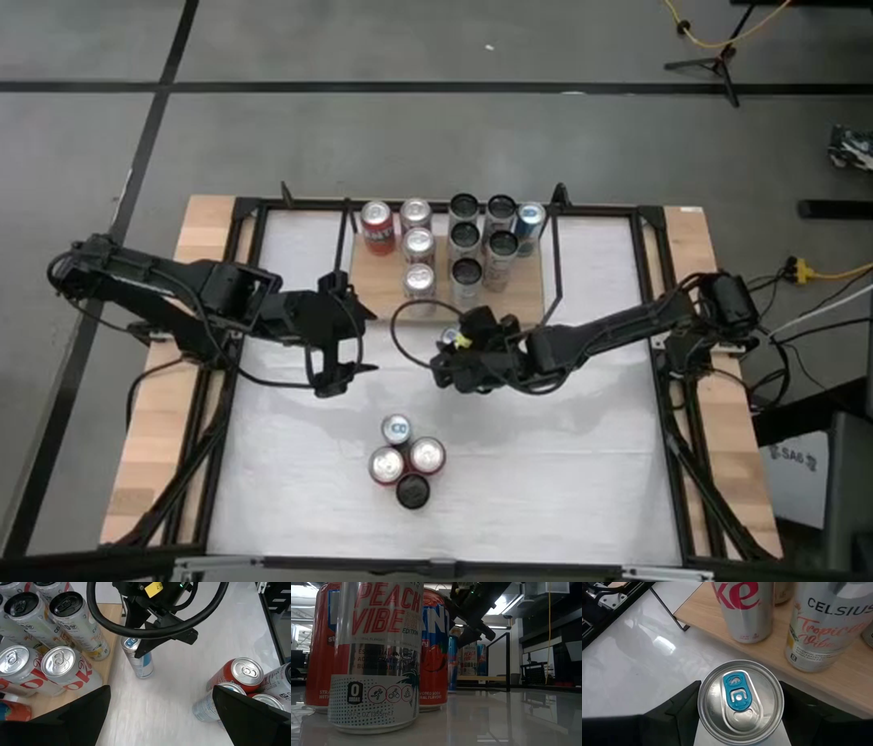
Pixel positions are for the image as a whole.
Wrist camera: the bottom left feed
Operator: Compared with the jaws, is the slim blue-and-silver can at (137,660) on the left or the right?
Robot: left
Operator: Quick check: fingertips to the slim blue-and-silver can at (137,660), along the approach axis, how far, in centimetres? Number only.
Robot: 17.7
